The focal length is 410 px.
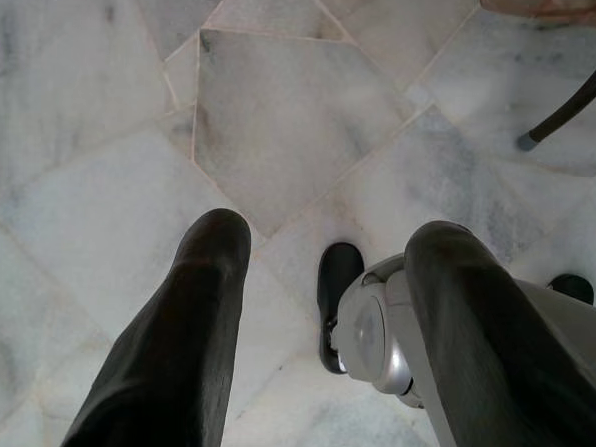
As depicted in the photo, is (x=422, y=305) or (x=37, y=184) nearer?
(x=422, y=305)

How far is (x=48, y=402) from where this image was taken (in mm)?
630

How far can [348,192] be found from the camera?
0.62 meters

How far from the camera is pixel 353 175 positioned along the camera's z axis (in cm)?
62.4

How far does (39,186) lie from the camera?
0.63 m

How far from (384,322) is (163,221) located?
0.45 m

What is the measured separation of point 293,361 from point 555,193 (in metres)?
0.48

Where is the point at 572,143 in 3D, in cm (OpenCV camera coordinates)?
(42.0, -12.2, 61.6)

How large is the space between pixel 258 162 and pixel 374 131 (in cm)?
18.4

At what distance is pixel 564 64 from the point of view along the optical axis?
0.61 meters

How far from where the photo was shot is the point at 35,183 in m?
0.63

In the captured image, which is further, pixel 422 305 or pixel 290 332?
pixel 290 332

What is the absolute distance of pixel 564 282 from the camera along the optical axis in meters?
0.61

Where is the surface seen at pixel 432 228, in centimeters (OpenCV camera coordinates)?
(3.3, 0.1, 9.9)

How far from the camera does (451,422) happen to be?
0.267 ft

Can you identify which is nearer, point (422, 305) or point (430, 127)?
point (422, 305)

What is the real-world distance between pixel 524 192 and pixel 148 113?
1.941 feet

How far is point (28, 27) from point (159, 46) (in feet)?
0.69

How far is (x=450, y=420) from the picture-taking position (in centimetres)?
8.2

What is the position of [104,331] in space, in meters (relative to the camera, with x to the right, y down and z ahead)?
(-0.300, 0.167, 0.628)

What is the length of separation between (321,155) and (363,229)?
13.0cm
